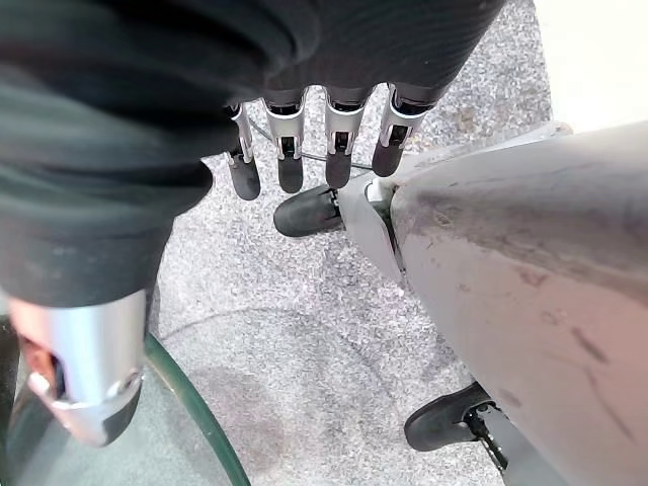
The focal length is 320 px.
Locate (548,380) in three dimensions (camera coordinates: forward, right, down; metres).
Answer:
(0.067, 0.051, 0.025)

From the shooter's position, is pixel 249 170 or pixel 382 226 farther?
pixel 382 226

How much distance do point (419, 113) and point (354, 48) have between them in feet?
0.187

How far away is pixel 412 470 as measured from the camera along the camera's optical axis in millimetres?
616

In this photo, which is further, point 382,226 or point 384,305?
point 384,305

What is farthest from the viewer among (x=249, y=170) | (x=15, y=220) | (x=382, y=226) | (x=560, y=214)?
(x=382, y=226)

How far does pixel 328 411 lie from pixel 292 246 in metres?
0.315

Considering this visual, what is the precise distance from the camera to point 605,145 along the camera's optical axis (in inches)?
2.80

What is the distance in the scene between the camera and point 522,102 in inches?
19.59

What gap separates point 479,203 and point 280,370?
1.821ft

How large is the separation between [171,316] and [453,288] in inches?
23.05

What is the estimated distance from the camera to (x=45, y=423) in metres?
0.197

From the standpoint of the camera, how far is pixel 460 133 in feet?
1.669

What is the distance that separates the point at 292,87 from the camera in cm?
8.3

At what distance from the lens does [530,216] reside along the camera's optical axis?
7.2 centimetres

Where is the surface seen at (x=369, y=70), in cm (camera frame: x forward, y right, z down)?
(7.1, 1.4, -4.2)

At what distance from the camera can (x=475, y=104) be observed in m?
0.501

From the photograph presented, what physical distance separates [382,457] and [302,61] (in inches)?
27.47

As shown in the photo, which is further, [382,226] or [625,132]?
[382,226]

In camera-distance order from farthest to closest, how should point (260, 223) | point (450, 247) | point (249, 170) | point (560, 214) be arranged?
point (260, 223), point (249, 170), point (450, 247), point (560, 214)

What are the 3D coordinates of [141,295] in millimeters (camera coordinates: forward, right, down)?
(59, -30, 6)

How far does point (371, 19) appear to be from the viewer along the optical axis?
0.055 meters

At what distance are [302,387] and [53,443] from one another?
44.2 cm
